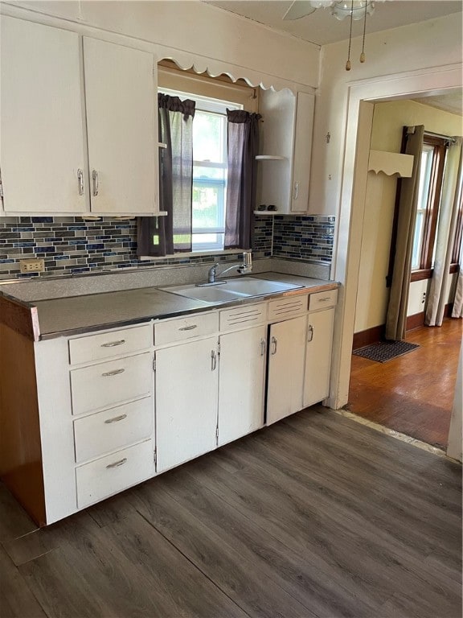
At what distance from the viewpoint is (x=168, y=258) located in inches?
116

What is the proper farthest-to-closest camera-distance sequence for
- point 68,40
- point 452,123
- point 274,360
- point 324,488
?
1. point 452,123
2. point 274,360
3. point 324,488
4. point 68,40

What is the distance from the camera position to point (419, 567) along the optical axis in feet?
6.30

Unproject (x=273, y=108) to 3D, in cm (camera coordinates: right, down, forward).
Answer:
(29, -138, 316)

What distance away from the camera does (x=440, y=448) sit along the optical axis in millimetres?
2844

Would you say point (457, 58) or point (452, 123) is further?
point (452, 123)

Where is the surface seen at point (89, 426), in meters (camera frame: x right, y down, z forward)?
(-0.64, 0.53, 2.06)

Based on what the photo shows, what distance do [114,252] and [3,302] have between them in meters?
0.76

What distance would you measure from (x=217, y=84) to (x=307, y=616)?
2953mm

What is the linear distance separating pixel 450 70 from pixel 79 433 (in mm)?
2644

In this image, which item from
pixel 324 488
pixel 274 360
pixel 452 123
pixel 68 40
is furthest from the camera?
pixel 452 123

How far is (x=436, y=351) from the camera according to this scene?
462 centimetres

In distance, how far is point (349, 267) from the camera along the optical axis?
3.13 metres

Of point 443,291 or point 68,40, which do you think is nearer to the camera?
point 68,40

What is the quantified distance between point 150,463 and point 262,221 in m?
1.98

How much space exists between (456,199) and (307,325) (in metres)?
3.28

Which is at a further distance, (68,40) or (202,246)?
(202,246)

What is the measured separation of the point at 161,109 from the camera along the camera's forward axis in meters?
2.70

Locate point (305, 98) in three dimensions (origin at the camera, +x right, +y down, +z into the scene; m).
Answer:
(0.49, -1.39, 3.04)

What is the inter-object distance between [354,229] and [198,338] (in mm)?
1393

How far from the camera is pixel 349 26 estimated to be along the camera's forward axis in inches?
105

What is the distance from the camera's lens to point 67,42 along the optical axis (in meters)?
2.00

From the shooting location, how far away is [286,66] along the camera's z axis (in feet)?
9.38
